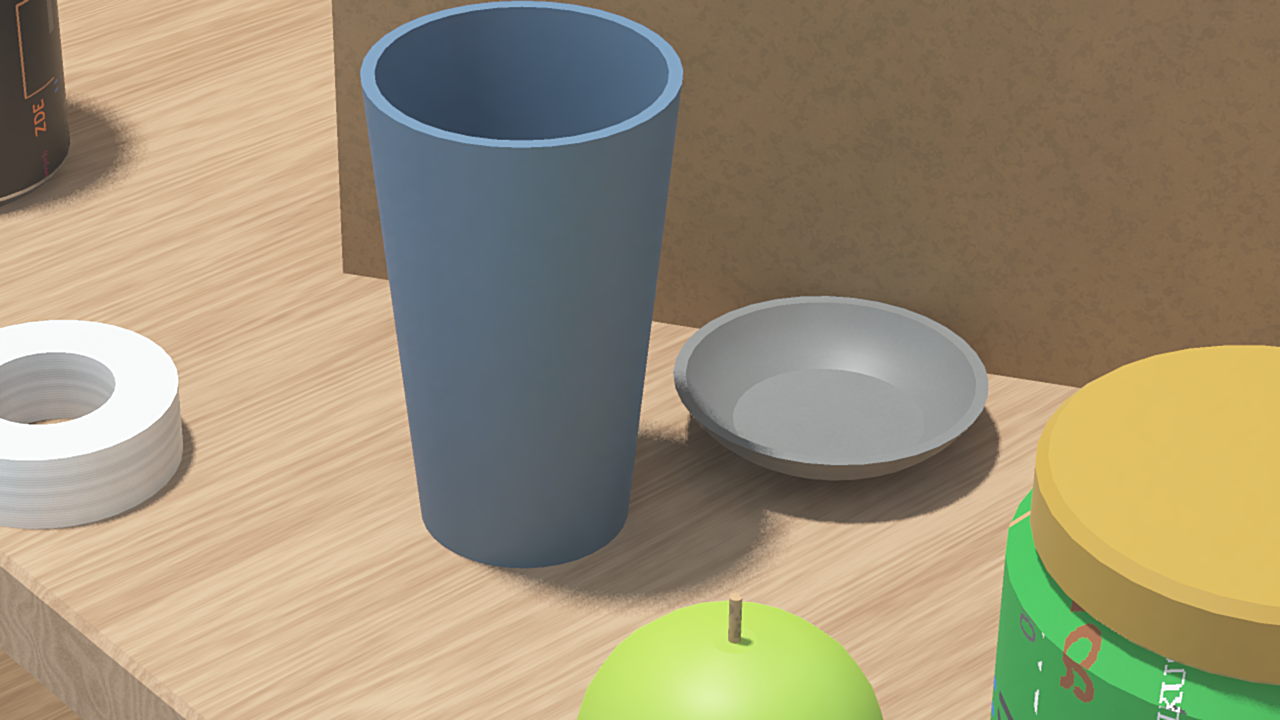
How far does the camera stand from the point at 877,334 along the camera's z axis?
78.9 centimetres

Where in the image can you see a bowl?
[830, 386]

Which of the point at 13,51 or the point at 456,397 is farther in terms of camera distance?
the point at 13,51

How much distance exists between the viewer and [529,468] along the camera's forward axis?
0.705 metres

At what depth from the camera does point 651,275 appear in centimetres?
69.7

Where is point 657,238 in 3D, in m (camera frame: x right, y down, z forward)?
(0.004, -0.026, 0.693)

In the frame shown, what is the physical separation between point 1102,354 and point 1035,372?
1.8 centimetres

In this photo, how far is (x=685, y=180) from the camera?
79.0cm

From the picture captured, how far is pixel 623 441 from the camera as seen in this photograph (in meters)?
0.717

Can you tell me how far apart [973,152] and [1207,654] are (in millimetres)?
285

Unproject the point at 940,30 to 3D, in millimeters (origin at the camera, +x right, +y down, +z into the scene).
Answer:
(71, -77, 751)

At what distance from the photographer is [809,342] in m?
0.791

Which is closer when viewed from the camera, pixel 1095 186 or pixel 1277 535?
pixel 1277 535

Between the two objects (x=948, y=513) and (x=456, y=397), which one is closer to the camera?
(x=456, y=397)

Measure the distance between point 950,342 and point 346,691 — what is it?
0.183 metres

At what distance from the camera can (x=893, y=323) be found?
78.8 centimetres

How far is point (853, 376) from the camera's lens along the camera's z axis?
2.578ft

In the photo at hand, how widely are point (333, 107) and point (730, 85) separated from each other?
176 mm
